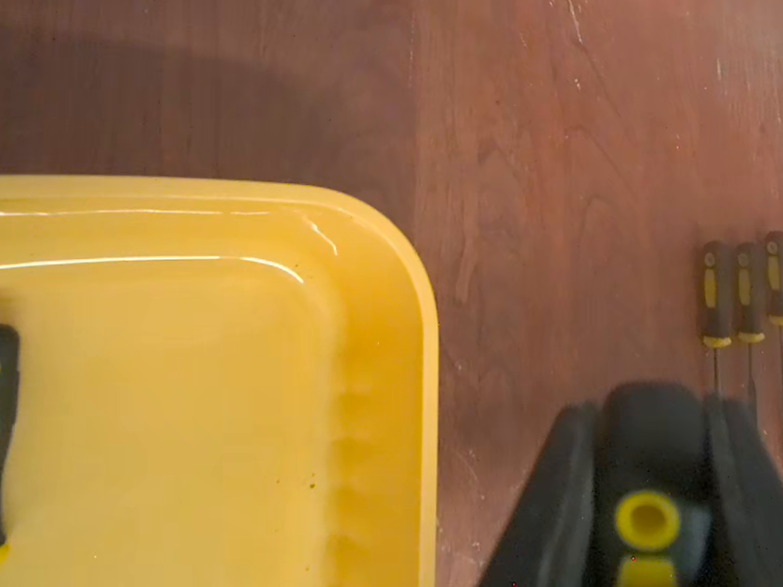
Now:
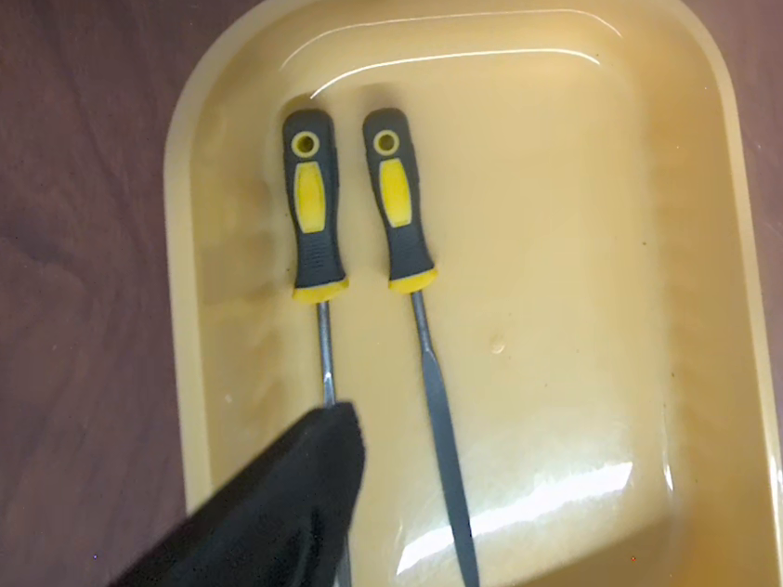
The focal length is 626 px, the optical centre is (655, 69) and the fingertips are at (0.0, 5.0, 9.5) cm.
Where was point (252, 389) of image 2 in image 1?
out of view
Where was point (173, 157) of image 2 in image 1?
out of view
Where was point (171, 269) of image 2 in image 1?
out of view
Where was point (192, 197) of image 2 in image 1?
out of view
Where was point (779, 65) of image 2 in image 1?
[492, 280]
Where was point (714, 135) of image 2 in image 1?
[411, 369]
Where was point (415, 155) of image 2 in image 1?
[18, 385]
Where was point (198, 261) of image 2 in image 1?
out of view
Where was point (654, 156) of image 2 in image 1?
[343, 380]
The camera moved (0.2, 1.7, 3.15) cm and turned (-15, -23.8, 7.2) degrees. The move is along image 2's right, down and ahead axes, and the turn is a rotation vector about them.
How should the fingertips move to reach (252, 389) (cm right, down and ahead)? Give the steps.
Match in image 1: out of view, so can't triangulate
Estimated depth ≈ 19.5 cm
Right of the camera ≈ -12.6 cm
Down from the camera ≈ 9.3 cm
Offset = (right, down, depth) − fingertips = (-12.6, 9.3, 19.5) − (0.0, 5.0, 9.5) = (-12.6, 4.3, 10.0) cm
Between the fingers? no
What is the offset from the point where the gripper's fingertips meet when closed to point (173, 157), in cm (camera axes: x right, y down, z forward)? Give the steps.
Match in image 1: out of view, so can't triangulate
Estimated depth ≈ 16.2 cm
Right of the camera ≈ -12.5 cm
Down from the camera ≈ 2.1 cm
Offset = (right, down, depth) − fingertips = (-12.5, 2.1, 16.2) − (0.0, 5.0, 9.5) = (-12.5, -2.9, 6.7) cm
Between the fingers? no
